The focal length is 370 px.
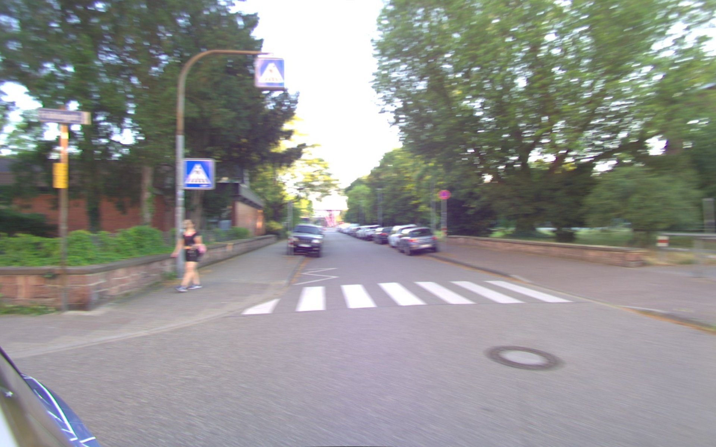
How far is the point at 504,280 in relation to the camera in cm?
1029

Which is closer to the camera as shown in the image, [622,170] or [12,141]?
[622,170]

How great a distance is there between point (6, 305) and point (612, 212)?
1590cm

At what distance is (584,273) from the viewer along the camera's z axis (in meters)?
10.4

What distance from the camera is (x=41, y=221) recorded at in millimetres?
16271

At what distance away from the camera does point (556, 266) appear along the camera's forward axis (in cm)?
1182

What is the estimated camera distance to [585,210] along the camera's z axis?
1592cm

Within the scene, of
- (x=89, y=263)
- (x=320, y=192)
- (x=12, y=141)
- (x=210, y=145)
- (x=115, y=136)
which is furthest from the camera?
(x=12, y=141)

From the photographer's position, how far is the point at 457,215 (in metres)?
30.3

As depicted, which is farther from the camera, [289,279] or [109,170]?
[109,170]

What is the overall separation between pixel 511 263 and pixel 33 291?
1329cm

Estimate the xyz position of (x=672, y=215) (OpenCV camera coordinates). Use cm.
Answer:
(983, -19, 1144)

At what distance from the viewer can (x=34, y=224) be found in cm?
1608

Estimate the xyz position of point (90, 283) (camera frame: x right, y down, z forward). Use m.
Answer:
(-4.57, 1.04, 6.50)

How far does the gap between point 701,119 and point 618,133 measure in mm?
3601

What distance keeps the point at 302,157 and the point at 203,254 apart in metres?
13.4

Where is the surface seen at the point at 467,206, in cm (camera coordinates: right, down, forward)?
(896, -123, 2903)

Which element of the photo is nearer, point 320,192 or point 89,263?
point 89,263

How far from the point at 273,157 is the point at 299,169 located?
1973cm

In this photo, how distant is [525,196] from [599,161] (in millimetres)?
3342

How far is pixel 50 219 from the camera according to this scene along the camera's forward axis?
18.5 metres

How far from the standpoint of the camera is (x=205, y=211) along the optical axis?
1844 cm

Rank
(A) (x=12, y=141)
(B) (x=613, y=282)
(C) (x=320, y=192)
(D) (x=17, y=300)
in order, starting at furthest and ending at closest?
(A) (x=12, y=141) → (C) (x=320, y=192) → (B) (x=613, y=282) → (D) (x=17, y=300)
